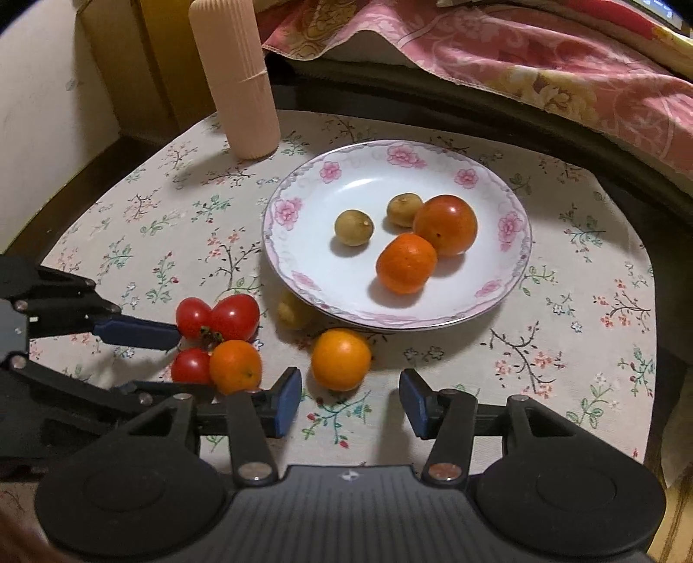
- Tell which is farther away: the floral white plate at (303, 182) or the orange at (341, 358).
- The floral white plate is farther.
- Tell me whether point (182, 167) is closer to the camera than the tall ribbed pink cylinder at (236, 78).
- no
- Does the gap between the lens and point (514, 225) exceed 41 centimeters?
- no
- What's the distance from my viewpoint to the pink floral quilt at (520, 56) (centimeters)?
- The pink floral quilt at (520, 56) sits about 17.6 centimeters away.
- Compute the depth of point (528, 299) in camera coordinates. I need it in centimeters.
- 19.8 centimeters or so.
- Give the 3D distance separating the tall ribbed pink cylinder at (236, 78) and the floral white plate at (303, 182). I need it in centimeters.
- Close to 12.8 centimeters.
